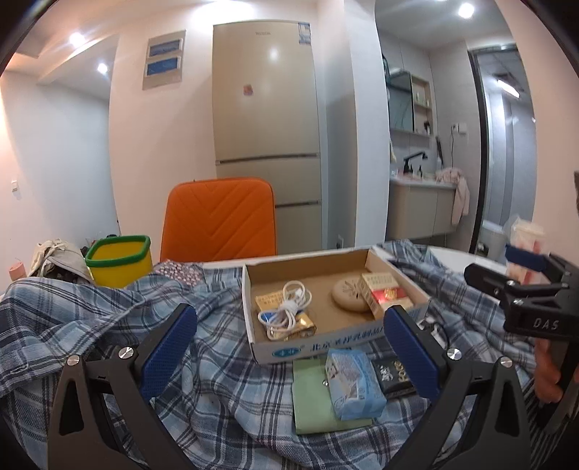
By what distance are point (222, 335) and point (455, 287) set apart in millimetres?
363

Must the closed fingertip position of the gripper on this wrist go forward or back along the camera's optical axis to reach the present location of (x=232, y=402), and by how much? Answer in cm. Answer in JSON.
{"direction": "forward", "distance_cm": 2.9}

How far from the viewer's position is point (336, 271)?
41.1cm

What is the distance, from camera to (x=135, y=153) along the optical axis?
49.42 inches

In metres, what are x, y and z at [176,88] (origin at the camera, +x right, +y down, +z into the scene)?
(-0.795, -1.085, 1.158)

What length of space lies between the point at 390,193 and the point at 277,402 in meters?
1.513

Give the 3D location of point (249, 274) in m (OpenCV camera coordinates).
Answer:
(-0.067, 0.057, 0.378)

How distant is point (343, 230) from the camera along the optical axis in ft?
4.928

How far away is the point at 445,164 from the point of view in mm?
1666

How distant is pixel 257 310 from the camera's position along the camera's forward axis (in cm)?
30.4

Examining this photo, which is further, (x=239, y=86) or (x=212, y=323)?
(x=239, y=86)

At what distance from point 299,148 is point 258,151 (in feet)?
0.658

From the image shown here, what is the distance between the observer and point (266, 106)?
922mm

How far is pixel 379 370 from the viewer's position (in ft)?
0.604

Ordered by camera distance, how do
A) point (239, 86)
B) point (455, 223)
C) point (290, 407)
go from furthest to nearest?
point (455, 223)
point (239, 86)
point (290, 407)

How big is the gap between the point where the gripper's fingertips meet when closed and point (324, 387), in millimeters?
132

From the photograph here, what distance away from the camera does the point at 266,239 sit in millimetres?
526

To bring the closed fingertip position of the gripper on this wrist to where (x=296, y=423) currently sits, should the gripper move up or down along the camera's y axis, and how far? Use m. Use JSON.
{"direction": "down", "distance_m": 0.126}

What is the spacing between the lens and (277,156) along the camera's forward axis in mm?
1020

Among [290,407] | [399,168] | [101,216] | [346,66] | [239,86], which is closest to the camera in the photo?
[290,407]

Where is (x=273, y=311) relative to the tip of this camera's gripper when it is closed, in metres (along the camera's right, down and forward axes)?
(-0.017, 0.051, 0.134)

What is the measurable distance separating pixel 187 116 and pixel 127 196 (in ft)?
2.434

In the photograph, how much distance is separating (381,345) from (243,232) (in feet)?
1.327

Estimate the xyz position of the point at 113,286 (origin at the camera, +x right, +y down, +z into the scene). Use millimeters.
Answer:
(-314, 82, 303)

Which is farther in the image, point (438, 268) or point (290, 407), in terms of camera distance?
point (438, 268)

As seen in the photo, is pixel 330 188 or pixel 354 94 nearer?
pixel 354 94

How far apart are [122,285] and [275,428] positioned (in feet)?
1.117
